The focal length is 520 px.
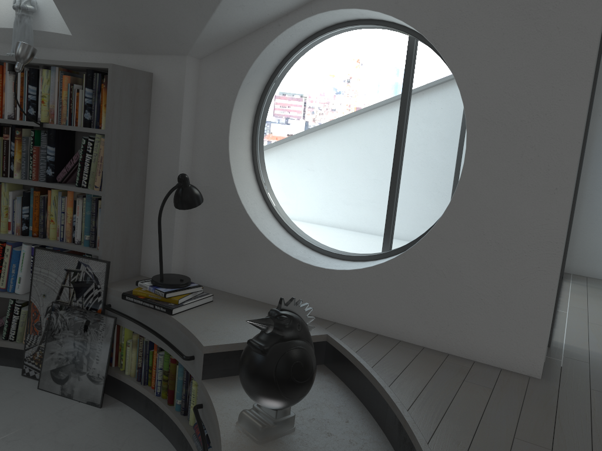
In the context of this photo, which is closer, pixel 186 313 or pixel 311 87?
pixel 186 313

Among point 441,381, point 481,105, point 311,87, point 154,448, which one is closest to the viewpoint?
point 441,381

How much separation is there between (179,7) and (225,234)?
54.4 inches

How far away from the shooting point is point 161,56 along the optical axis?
3.36 meters

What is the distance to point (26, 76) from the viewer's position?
332cm

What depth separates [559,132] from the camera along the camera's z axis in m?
2.42

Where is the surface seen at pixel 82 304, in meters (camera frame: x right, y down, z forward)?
(-1.37, 0.59, 3.27)

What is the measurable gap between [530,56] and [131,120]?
2.31 metres

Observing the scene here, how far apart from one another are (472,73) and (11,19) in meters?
2.95

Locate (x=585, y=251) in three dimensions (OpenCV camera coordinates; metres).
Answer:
(2.77, 0.41, 5.07)

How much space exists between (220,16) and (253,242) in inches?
52.8

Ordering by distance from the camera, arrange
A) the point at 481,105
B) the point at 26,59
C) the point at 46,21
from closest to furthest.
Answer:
the point at 481,105 → the point at 26,59 → the point at 46,21

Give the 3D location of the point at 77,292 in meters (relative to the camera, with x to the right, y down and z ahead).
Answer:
(-1.41, 0.52, 3.28)

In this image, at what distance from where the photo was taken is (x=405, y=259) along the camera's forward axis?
281 centimetres

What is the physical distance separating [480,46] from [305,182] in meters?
21.1

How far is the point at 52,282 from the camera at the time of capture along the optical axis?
3.34m

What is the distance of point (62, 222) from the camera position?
340 centimetres

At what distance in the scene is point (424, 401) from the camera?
2.17 metres

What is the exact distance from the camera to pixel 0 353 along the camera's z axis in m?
3.53

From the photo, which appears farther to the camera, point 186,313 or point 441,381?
point 186,313

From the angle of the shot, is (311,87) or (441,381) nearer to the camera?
(441,381)

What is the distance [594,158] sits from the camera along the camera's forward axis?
498cm

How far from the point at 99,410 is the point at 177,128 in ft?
5.86
